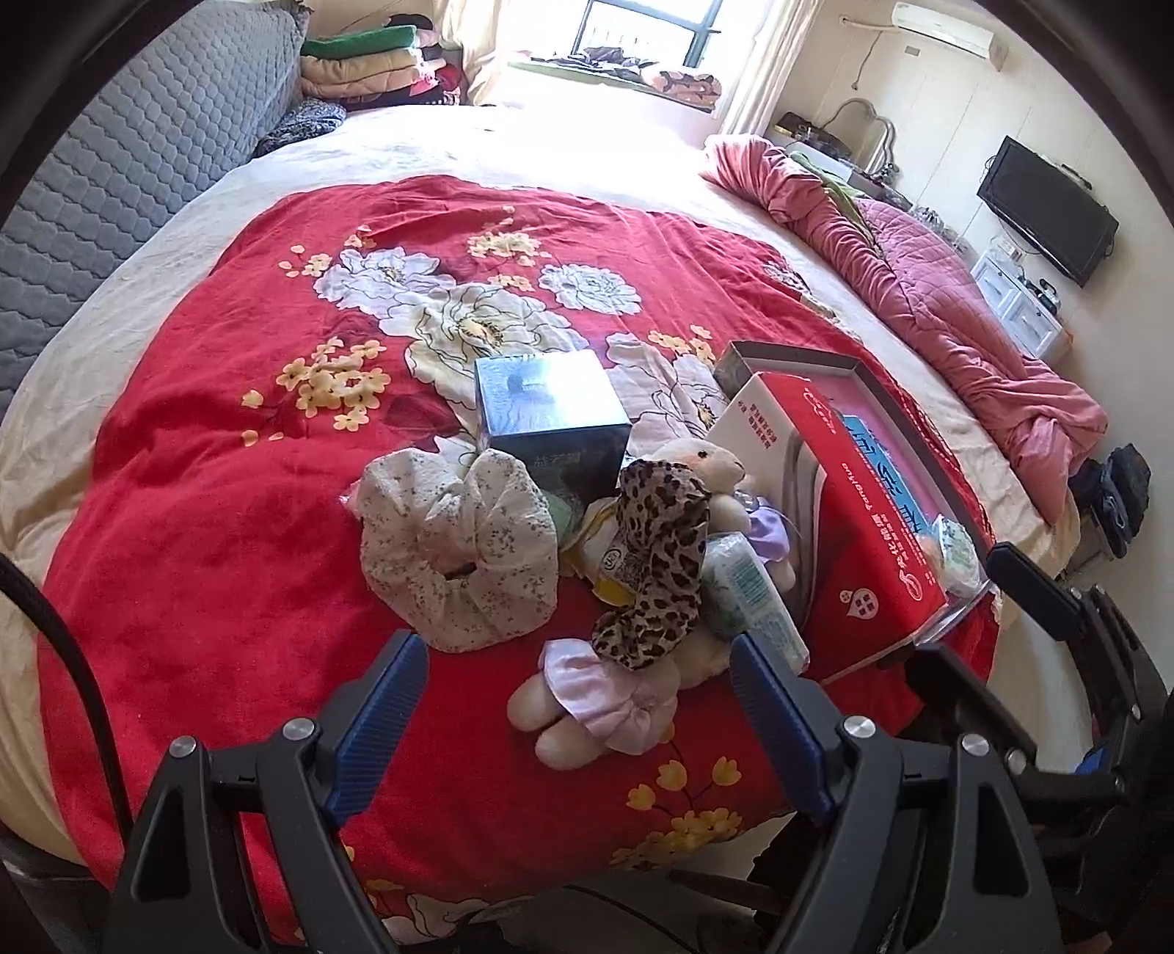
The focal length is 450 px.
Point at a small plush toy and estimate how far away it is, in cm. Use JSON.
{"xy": [588, 707], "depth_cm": 17.4}
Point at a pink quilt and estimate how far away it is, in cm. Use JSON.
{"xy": [919, 286], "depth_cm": 65.9}
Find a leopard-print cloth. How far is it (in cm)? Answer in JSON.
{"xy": [662, 511], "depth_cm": 18.3}
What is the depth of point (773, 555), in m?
0.207
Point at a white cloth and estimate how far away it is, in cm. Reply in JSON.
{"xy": [430, 525], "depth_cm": 18.3}
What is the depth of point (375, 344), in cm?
30.9
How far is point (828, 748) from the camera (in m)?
0.066
